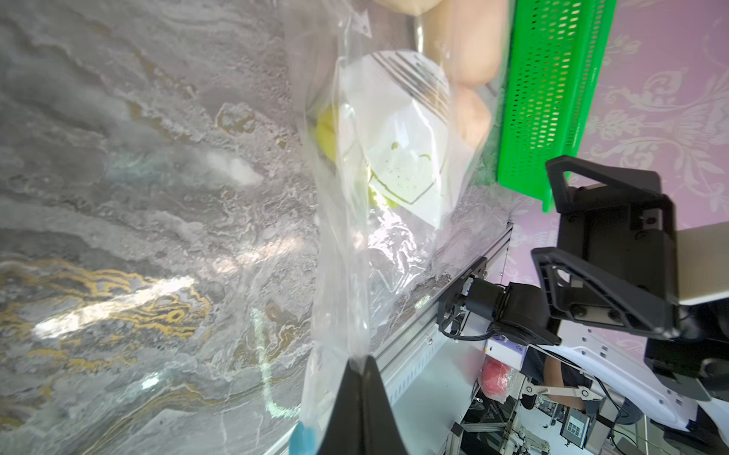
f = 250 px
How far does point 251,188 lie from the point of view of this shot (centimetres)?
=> Roughly 16.0 cm.
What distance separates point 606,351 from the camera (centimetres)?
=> Estimated at 38.1 cm.
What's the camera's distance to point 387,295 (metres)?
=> 0.307 m.
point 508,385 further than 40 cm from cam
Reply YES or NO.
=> YES
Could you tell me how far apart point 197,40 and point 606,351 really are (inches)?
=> Just about 22.8 in.
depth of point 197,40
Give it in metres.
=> Roughly 0.124 m.
